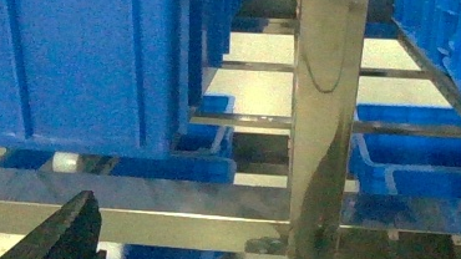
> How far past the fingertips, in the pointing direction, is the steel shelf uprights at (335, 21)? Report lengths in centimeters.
roughly 20.5 centimeters
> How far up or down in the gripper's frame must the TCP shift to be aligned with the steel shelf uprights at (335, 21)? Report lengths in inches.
down: 2.0 inches
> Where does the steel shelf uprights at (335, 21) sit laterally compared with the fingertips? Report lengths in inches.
right: 1.3 inches
